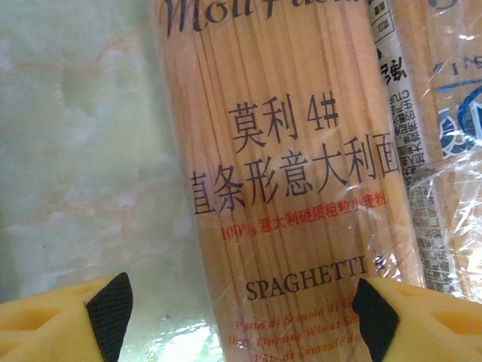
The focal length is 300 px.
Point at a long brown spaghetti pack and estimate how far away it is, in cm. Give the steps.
Pixel: (282, 108)
Endpoints: (190, 194), (396, 153)
Span in pixels = sqrt((396 - 190)**2 + (194 - 153)**2) = 210 px
Physical span ~ 6.8 cm
Depth = focal length * physical span / span in pixels = 300 * 6.8 / 210 = 9.7 cm
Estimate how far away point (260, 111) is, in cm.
9.2
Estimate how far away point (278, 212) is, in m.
0.092
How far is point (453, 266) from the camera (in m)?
0.099
